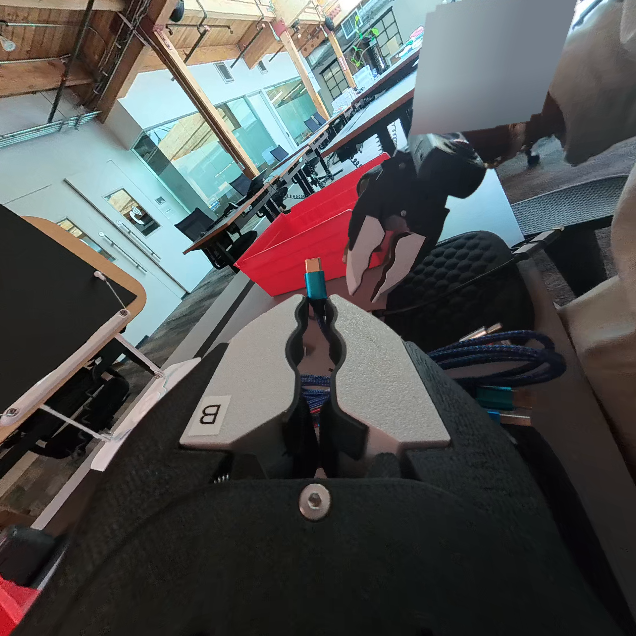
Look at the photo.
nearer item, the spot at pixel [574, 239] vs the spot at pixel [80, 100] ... The spot at pixel [574, 239].
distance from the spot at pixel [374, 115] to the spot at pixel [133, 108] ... 5.04 meters.
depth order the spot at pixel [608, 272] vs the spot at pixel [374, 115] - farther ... The spot at pixel [374, 115].
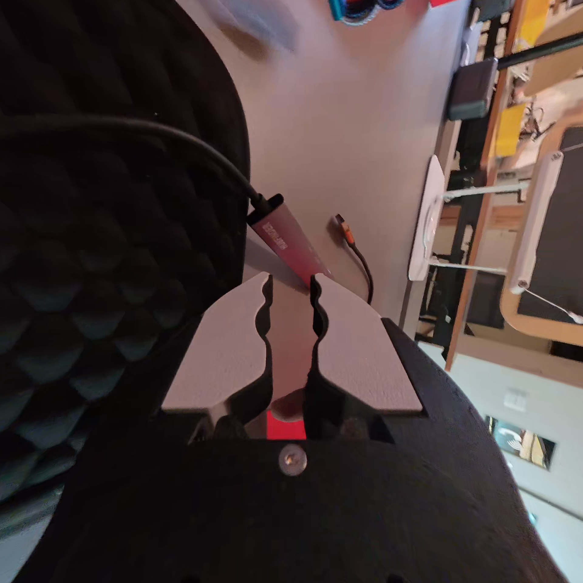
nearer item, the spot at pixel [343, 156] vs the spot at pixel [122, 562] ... The spot at pixel [122, 562].
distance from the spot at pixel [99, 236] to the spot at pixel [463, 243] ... 1.99 meters.
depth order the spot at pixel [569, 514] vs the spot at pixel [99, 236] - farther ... The spot at pixel [569, 514].
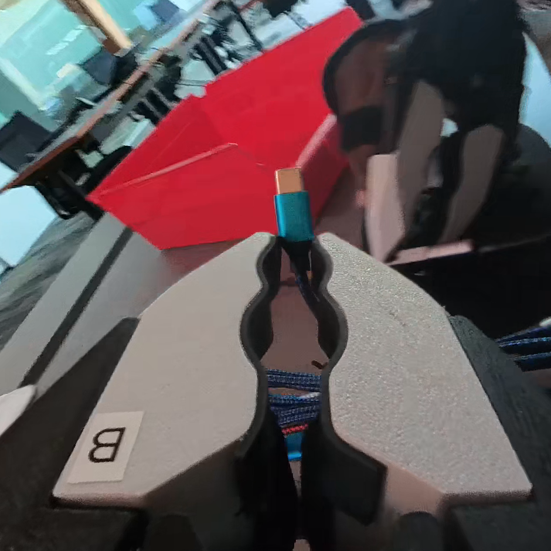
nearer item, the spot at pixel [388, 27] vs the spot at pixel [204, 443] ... The spot at pixel [204, 443].
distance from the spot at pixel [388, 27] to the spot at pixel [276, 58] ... 0.31 meters.
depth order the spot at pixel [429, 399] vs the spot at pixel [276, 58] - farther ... The spot at pixel [276, 58].
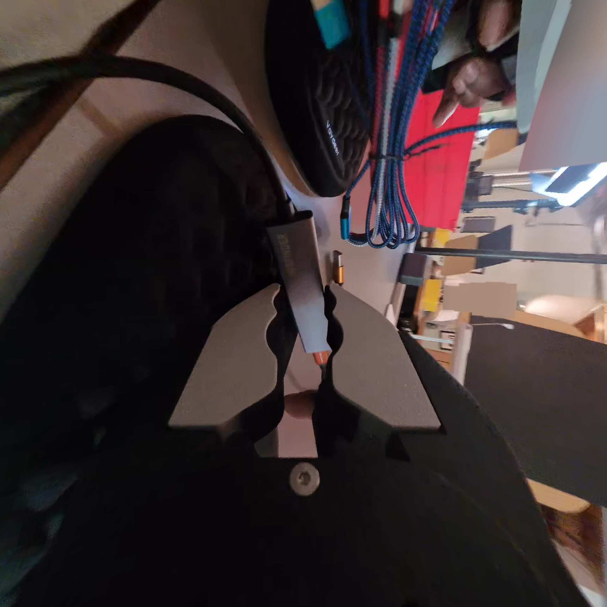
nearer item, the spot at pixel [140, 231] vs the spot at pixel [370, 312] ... The spot at pixel [140, 231].
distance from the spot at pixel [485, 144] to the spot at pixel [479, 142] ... 0.07 meters.
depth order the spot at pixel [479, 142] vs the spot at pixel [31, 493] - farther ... The spot at pixel [479, 142].
